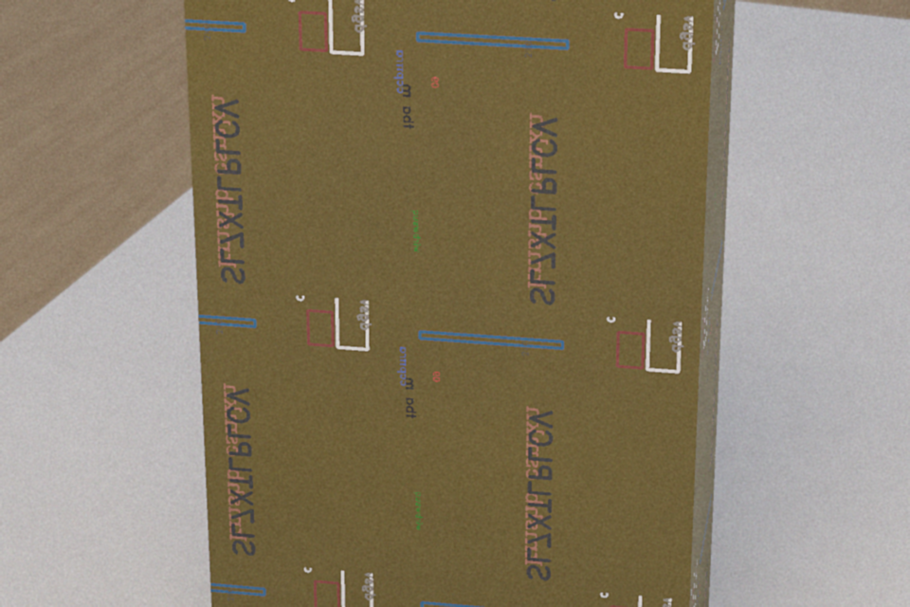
What is the distance between the camera and the surface at (522, 129), in centimetres? Answer in a sentence.
The z-distance from the camera to the surface at (522, 129) is 48.3 cm.
Say how far the surface at (802, 266) is from the surface at (387, 74). In centimetres, please. Answer in a sentence.
The estimated distance from the surface at (387, 74) to the surface at (802, 266) is 30.8 cm.
Report the depth value at the surface at (269, 329). In centimetres, please. Answer in a sentence.
From the lens, the surface at (269, 329) is about 50.8 cm away.
How far into the scene is the surface at (802, 266), counting from the camera, in centimetres? Answer in a sentence.
Measured from the camera, the surface at (802, 266) is 76.8 cm away.
Compute the depth of the surface at (207, 72) in camera coordinates. In centimetres, please. Answer in a sentence.
The surface at (207, 72) has a depth from the camera of 48.8 cm.
Please tell me the depth of the surface at (387, 74) as seen from the camera. In centimetres, please. Answer in a sentence.
The distance between the lens and the surface at (387, 74) is 48.3 cm.
From this vantage point, how far off is the surface at (560, 281), in centimetres? Tell me briefly.
The camera depth at the surface at (560, 281) is 49.4 cm.
The surface at (219, 131) — depth, in centimetres? Tell me briefly.
The surface at (219, 131) sits 49.3 cm from the camera.
